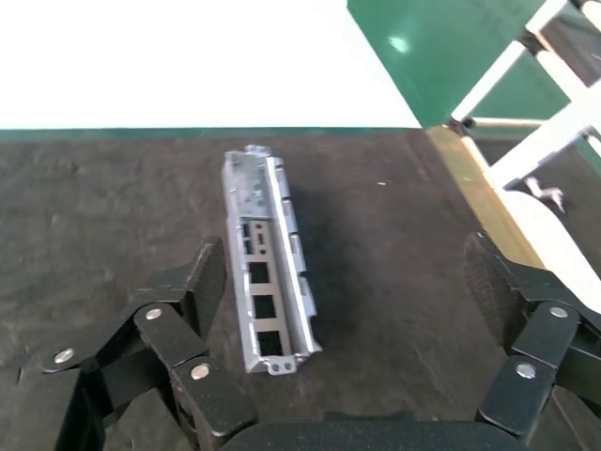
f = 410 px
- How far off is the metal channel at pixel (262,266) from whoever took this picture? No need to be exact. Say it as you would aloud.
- Two hundred twenty-two millimetres
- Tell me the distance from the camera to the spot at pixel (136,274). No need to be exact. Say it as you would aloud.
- Two hundred ten millimetres
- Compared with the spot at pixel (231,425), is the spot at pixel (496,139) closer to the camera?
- No
